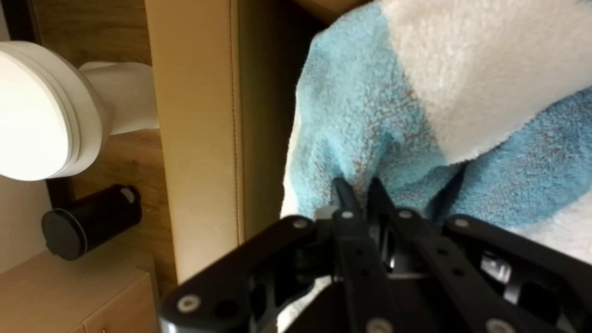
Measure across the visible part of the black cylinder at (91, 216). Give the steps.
Physical size ≈ 18.9 cm
Endpoints: (84, 197), (102, 243)
Apparent size = √((102 − 84)² + (243 − 197)²) = 49 px
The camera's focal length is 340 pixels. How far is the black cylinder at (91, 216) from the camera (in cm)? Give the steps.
Depth = focal length × physical size / apparent size = 340 × 18.9 / 49 = 131.1 cm
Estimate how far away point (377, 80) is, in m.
0.146
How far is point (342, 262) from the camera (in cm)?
9.4
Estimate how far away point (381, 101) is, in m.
0.146
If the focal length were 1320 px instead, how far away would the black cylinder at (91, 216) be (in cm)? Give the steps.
Depth = focal length × physical size / apparent size = 1320 × 18.9 / 49 = 509.1 cm
